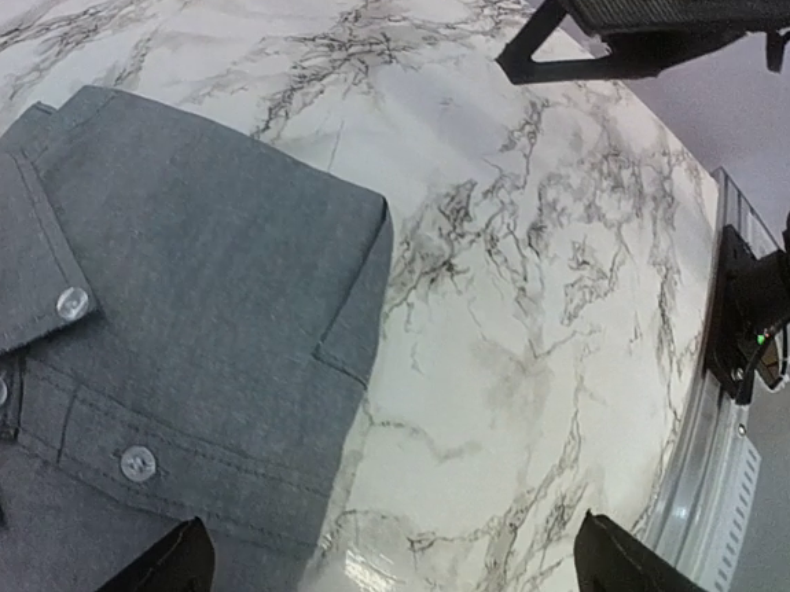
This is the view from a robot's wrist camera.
Is the gripper going to be short of the grey garment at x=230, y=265 even after moving 0.04 metres in the direction it points?
(A) Yes
(B) No
Answer: (A) Yes
State the lateral offset of the grey garment with respect to the gripper tips.
(A) left by 0.06 metres
(B) right by 0.06 metres
Answer: (A) left by 0.06 metres
